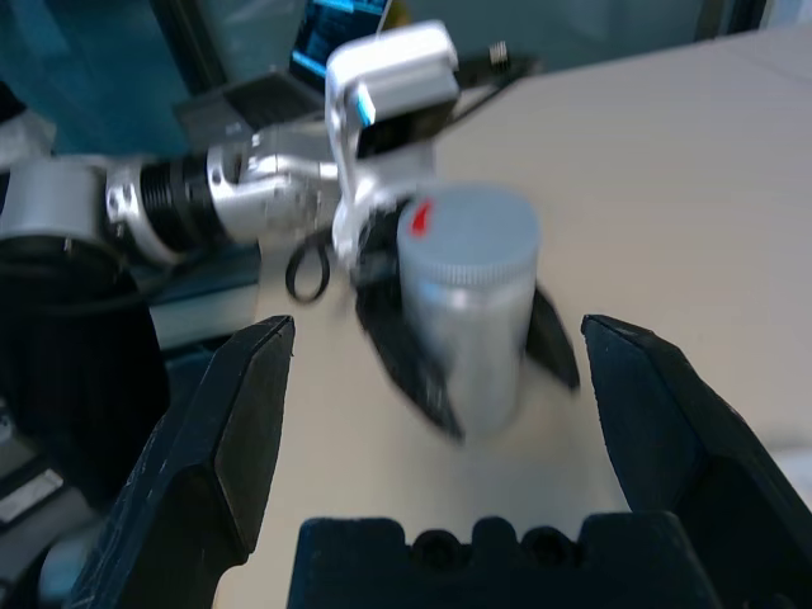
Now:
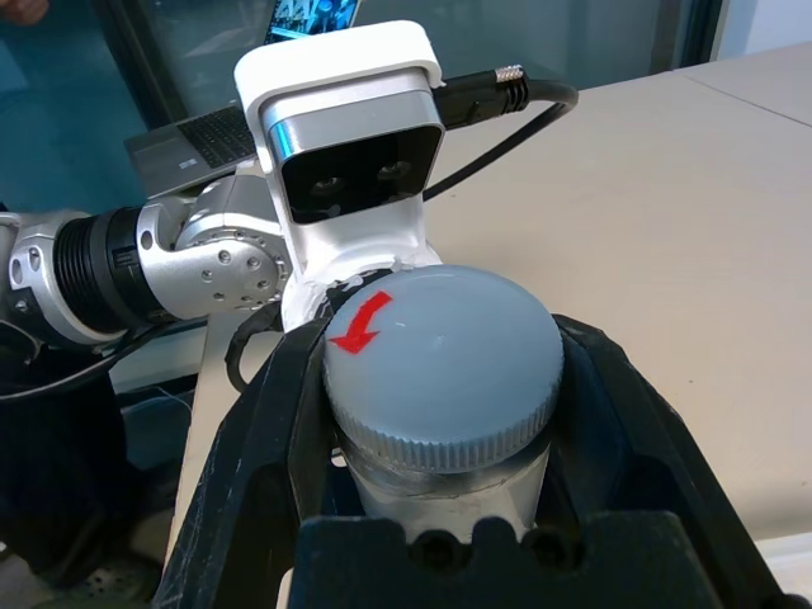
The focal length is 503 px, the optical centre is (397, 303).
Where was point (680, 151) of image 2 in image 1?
[702, 117]
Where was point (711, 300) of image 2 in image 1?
[713, 256]
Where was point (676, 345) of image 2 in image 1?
[676, 295]
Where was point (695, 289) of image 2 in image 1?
[700, 246]
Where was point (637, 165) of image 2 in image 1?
[658, 131]
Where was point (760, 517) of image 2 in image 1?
hidden
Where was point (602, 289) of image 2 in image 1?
[611, 245]
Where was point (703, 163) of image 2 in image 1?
[724, 129]
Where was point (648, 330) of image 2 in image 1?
[651, 281]
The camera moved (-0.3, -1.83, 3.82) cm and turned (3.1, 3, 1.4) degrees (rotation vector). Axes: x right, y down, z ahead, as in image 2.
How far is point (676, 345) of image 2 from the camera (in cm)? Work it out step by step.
In image 1: (676, 295)
Lens distortion: small
Corrected for the turn = (676, 295) rotated by (-3.1, -3, -1.4) degrees = (643, 316)
Shift in x = 643 - 676 = -33 px
Pixels from centre = 643 - 397 = 246 px
Depth = (focal length * move right - pixels from centre * move ahead) / shift = (503 * (-0.3) - 246 * 3.82) / (-33) = (-150.9 - 939.72) / (-33) = -1090.62 / (-33) = 33.0 cm
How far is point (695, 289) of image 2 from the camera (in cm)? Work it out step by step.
In image 1: (700, 246)
Lens distortion: small
Corrected for the turn = (700, 246) rotated by (-3.1, -3, -1.4) degrees = (663, 268)
Shift in x = 663 - 695 = -32 px
Pixels from centre = 663 - 397 = 266 px
Depth = (focal length * move right - pixels from centre * move ahead) / shift = (503 * (-0.3) - 266 * 3.82) / (-32) = (-150.9 - 1016.12) / (-32) = -1167.02 / (-32) = 36.5 cm
